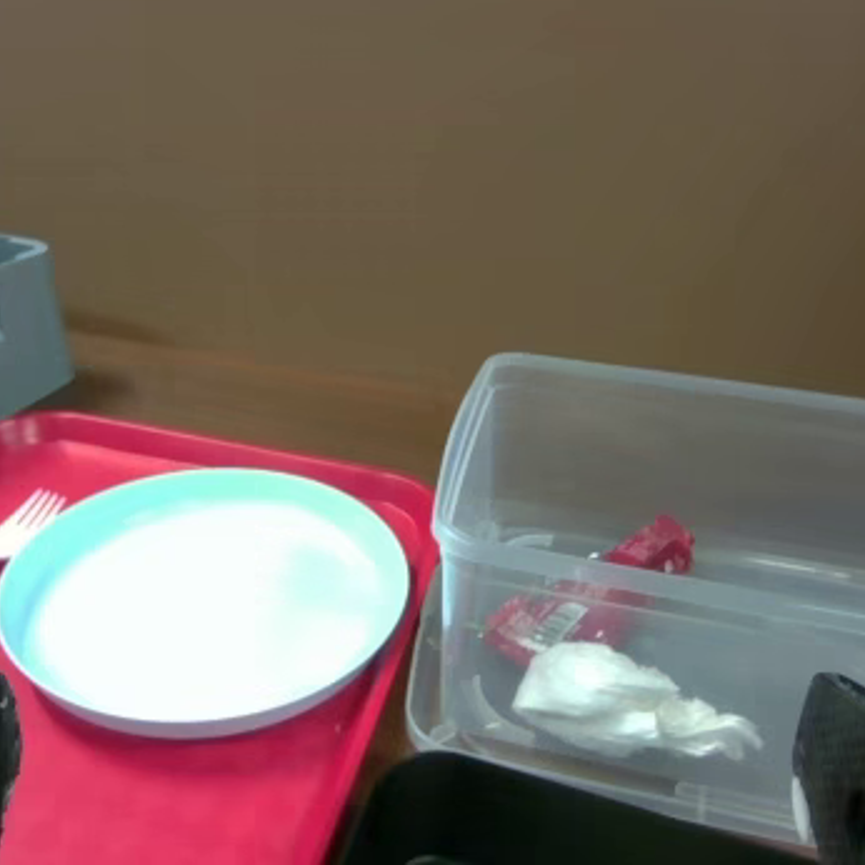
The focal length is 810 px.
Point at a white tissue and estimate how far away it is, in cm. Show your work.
Position in the image: (596, 698)
Opposite edges: (531, 668), (714, 754)
Apparent size = √((714 - 531)² + (754 - 668)²) = 202 px
Real size ≈ 7.1 cm
Depth = focal length · real size / apparent size = 810 · 7.1 / 202 = 28.5 cm
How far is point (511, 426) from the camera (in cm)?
42.8
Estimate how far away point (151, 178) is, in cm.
63.5
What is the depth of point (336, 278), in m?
0.63
